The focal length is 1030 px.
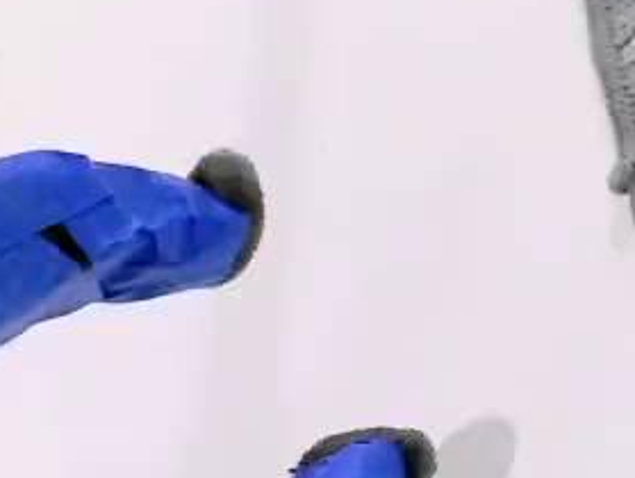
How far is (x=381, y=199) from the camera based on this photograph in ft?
0.678

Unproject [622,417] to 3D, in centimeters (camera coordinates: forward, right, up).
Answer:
(14.3, 4.4, -2.6)

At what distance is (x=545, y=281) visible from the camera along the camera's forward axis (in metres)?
0.163

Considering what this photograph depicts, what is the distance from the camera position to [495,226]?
176 millimetres

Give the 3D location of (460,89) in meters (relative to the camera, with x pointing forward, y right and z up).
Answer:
(0.194, 0.027, 0.028)

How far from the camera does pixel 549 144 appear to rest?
170 mm

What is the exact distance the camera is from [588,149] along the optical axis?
0.163 meters

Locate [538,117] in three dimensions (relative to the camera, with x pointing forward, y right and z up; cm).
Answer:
(17.4, 3.7, 2.1)

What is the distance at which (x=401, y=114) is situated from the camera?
0.209m

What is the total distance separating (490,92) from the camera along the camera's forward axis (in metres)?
0.187

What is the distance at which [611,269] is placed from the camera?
0.152 meters

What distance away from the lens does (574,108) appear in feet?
0.549
